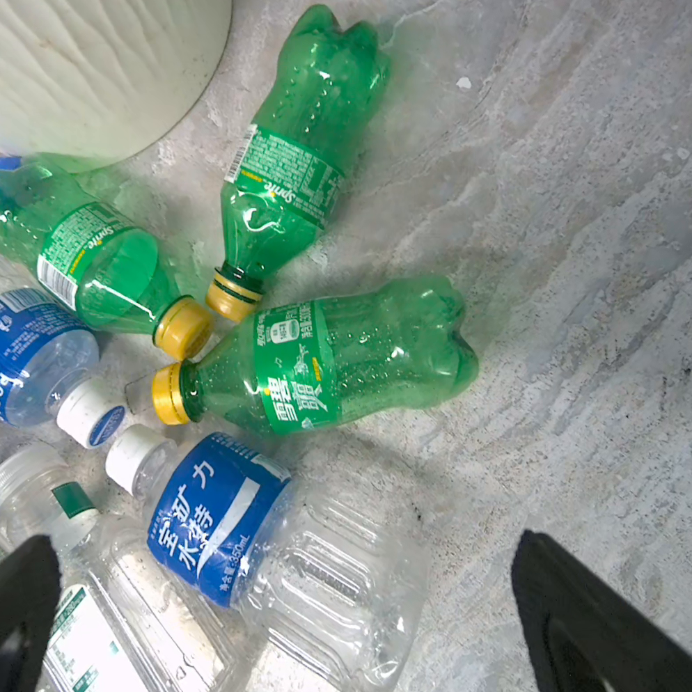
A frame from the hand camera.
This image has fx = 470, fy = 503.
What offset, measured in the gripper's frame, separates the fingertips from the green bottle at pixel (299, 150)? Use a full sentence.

Relative to the gripper's fingertips, the green bottle at pixel (299, 150) is positioned 1.1cm right, 4.1cm up and 18.1cm forward.

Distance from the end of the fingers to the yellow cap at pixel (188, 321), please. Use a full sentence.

The gap between the jaw tips and the yellow cap at pixel (188, 321) is about 16.5cm.

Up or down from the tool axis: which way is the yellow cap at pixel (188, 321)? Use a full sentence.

In the gripper's frame, pointing straight at the yellow cap at pixel (188, 321) requires the gripper to move down.

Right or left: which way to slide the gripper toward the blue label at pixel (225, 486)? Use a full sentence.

With the gripper as reference, the blue label at pixel (225, 486) sits to the left.

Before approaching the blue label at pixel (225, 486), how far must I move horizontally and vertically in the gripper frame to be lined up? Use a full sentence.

The sideways and vertical offset from the gripper's axis to the blue label at pixel (225, 486) is 2.4cm left and 8.1cm down.

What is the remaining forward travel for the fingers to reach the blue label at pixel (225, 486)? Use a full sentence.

Depth-wise, along the approach, the blue label at pixel (225, 486) lies in front of the fingers by 9.2cm.

